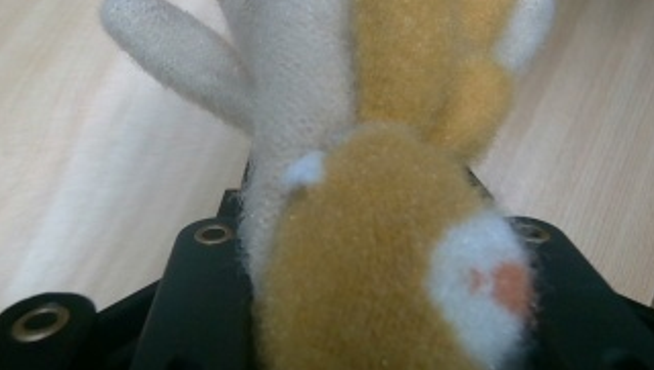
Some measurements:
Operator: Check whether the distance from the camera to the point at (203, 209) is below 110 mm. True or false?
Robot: false
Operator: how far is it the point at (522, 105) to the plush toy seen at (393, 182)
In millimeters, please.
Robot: 173 mm
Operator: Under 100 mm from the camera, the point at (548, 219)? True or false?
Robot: false
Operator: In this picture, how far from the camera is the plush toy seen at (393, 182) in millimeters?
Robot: 65 mm
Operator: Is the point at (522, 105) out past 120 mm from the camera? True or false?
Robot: true
